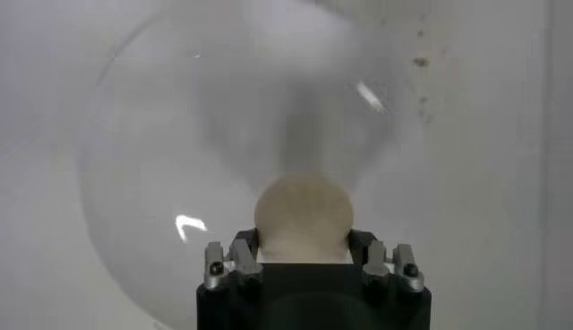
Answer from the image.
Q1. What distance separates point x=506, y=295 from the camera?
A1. I'd say 13.0 in.

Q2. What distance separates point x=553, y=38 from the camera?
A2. I'd say 12.4 in.

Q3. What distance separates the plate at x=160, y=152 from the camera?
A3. I'd say 10.7 in.

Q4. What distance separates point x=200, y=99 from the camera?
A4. I'd say 10.7 in.

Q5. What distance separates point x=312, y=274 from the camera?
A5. I'd say 6.1 in.

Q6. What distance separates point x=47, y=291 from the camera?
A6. I'd say 10.6 in.

